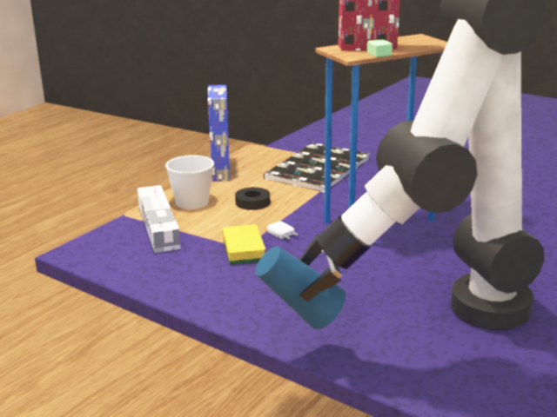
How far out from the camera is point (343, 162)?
165.5 cm

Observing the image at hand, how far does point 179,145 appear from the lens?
445.4cm

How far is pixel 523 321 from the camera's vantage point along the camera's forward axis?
1100mm

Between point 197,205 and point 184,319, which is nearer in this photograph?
point 184,319

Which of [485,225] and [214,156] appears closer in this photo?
[485,225]

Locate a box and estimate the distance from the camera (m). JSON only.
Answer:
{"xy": [158, 219], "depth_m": 1.346}

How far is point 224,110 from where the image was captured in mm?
1537

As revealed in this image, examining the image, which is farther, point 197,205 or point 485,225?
point 197,205

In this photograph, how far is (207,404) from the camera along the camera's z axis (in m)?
2.373

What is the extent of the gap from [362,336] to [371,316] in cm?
5.4

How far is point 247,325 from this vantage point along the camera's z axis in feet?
3.660

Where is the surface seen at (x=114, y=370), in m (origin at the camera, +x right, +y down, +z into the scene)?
(-0.533, 0.527, 2.533)

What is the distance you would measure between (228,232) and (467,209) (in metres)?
0.460

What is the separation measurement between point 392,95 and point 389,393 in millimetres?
1300

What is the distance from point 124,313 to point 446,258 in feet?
5.884

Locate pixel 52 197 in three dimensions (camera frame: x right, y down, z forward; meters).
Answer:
(-1.102, -0.053, 3.805)

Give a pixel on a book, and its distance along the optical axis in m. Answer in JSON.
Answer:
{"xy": [312, 168], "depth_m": 1.626}

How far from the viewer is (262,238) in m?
1.364

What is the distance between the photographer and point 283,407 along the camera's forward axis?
235.4 cm
